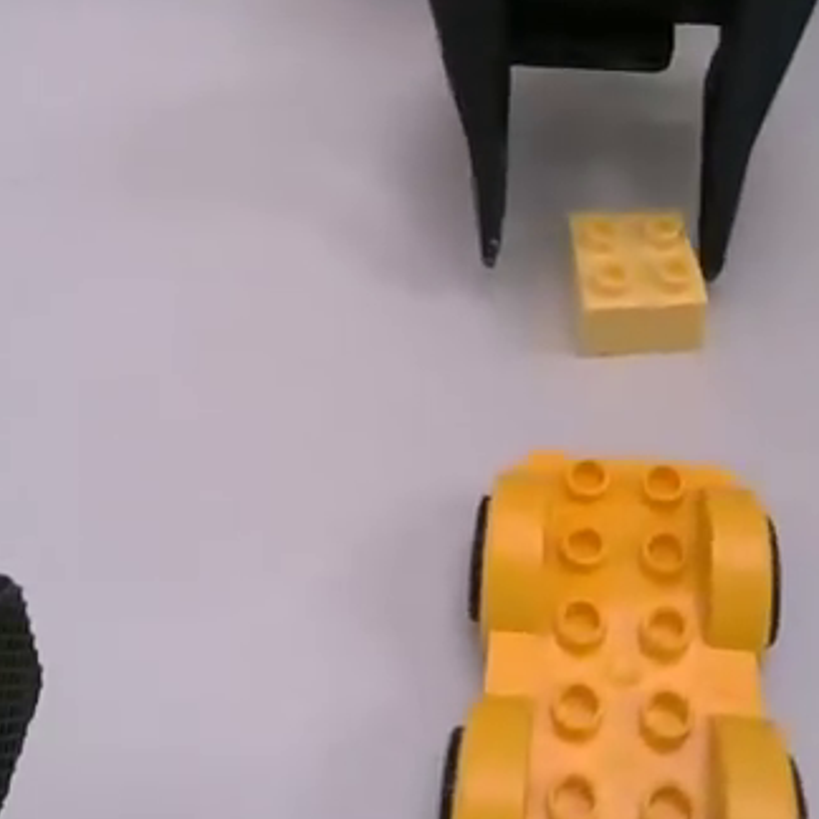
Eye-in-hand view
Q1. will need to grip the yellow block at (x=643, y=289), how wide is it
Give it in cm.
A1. Approximately 3 cm.

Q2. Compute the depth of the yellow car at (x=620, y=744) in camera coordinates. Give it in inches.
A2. Approximately 7 in.

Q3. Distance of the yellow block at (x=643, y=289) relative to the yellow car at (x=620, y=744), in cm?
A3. Approximately 11 cm.

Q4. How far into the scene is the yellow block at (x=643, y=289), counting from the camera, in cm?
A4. Approximately 26 cm.

